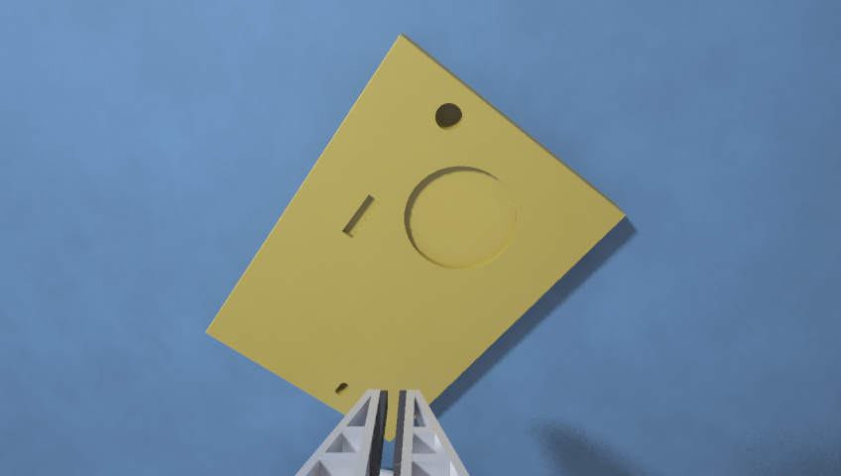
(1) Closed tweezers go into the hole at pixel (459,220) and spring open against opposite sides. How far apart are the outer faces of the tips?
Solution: Approximately 54mm
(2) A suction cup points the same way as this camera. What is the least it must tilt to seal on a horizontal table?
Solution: Approximately 25°
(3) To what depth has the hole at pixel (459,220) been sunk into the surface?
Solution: Approximately 4mm
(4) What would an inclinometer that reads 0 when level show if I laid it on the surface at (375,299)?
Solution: Approximately 0°
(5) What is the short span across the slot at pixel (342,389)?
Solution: Approximately 5mm
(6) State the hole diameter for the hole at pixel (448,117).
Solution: Approximately 12mm
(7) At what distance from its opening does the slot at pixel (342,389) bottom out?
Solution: Approximately 7mm
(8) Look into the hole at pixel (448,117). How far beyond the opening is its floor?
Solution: Approximately 14mm
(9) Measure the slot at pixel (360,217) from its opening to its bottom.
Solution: Approximately 3mm
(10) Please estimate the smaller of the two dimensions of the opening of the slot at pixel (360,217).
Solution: Approximately 6mm
